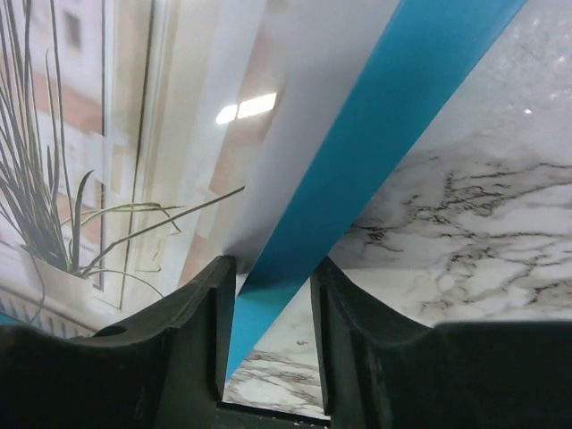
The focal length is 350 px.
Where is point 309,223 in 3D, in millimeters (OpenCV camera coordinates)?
(7, 2, 116)

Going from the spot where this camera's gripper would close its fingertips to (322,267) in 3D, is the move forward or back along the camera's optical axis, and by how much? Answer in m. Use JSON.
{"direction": "back", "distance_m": 0.024}

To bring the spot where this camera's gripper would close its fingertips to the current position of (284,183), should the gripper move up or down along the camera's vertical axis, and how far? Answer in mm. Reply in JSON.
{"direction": "up", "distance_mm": 32}

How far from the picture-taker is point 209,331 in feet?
0.31

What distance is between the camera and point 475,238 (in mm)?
121

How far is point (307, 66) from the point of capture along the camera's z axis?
99 millimetres

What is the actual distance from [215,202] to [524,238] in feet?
0.37

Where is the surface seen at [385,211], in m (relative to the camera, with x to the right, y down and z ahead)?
(0.034, -0.002, 0.124)

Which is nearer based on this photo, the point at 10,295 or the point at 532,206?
the point at 532,206

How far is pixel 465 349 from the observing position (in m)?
0.03

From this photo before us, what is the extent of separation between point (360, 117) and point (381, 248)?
63mm

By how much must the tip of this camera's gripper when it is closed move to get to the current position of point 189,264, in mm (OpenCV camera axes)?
(-44, 4, 28)

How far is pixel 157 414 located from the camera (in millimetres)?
65

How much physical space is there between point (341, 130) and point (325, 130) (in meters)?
0.02

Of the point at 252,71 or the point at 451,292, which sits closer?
the point at 252,71

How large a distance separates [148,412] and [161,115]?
0.10 m

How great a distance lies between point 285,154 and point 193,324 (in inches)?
2.53

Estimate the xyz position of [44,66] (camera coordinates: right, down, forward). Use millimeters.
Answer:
(-83, -51, 118)

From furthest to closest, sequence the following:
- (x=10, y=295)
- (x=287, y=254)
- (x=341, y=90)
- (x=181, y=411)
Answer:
1. (x=10, y=295)
2. (x=287, y=254)
3. (x=341, y=90)
4. (x=181, y=411)

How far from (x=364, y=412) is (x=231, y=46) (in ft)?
0.32

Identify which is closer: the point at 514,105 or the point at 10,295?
the point at 514,105

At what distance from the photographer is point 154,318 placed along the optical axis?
0.266ft

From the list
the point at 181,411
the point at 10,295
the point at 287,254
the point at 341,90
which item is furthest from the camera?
the point at 10,295

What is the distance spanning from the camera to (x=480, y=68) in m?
0.09

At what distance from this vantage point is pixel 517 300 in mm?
134

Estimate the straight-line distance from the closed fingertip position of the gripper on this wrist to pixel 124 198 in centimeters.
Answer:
7.1

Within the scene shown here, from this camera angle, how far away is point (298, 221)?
11.6 centimetres
